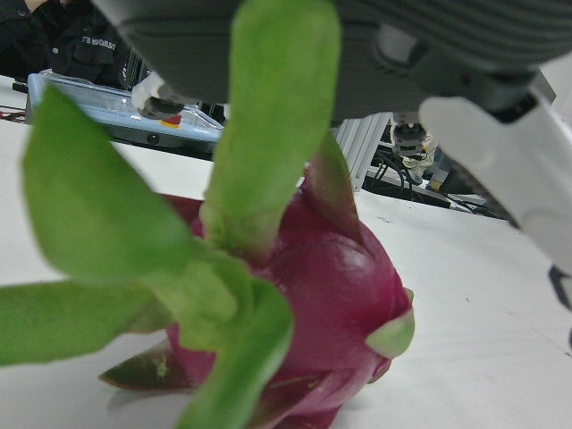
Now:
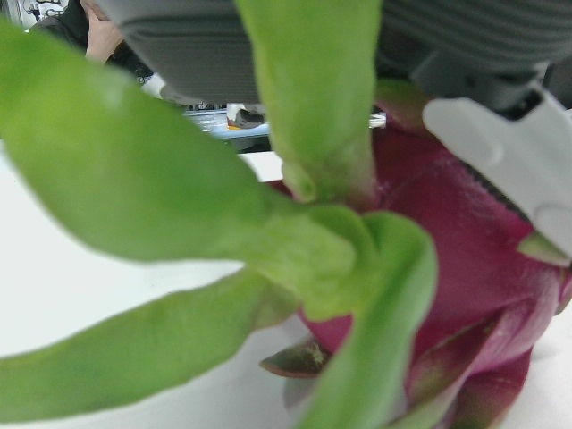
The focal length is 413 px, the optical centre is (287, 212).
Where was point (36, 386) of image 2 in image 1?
out of view
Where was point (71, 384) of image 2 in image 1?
out of view
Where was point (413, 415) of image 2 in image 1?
out of view
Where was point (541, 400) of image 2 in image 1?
out of view
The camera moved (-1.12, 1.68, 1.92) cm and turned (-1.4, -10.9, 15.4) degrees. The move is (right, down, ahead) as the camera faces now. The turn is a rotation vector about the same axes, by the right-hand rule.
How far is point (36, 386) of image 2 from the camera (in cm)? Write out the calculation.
Same point in image 1: out of view, so can't triangulate
Depth by eye ≈ 8.8 cm
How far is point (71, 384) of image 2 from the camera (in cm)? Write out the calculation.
Same point in image 1: out of view, so can't triangulate
Depth by eye ≈ 8.9 cm
